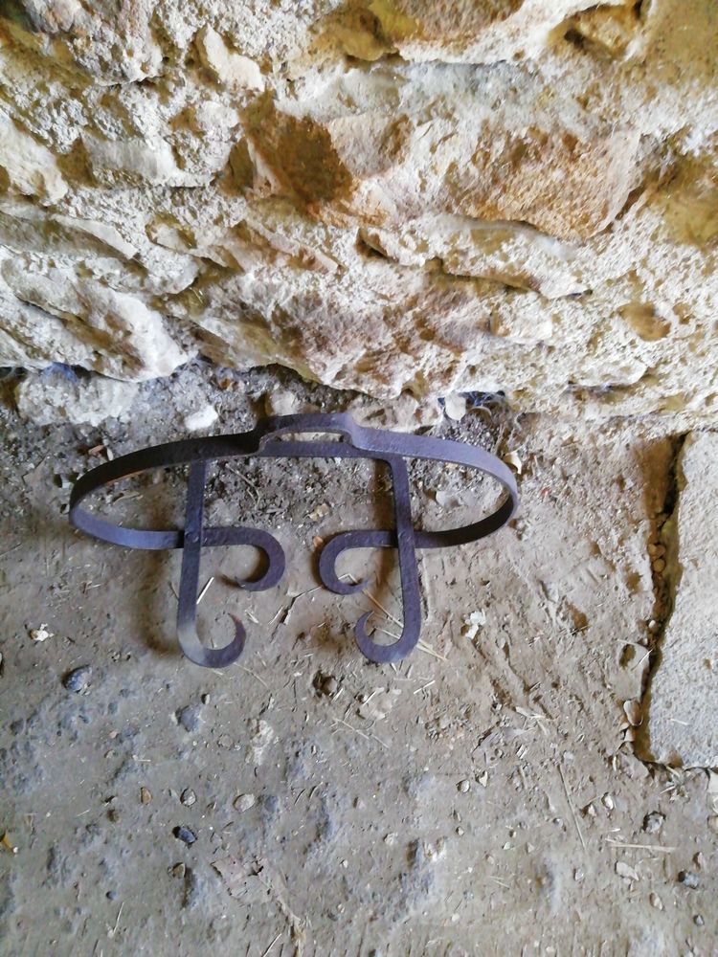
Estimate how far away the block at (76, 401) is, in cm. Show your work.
Endpoints: (13, 396), (132, 404)
Physical size ≈ 17.2 cm
Size in the image = √((132 - 13)² + (404 - 396)²) = 119 px
Focal length ≈ 720 px
Depth = focal length × physical size / size in the image = 720 × 17.2 / 119 = 104.1 cm
